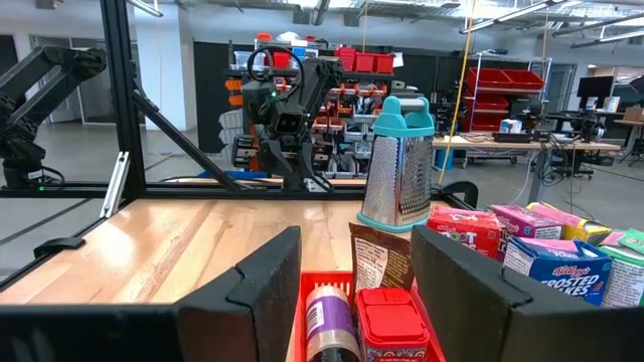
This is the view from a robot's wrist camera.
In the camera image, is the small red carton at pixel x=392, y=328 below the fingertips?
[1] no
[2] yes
[2]
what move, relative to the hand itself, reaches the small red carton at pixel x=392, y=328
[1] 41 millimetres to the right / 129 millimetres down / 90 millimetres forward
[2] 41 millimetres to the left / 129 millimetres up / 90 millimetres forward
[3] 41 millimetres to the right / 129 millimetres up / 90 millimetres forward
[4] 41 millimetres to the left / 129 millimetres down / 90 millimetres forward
[1]
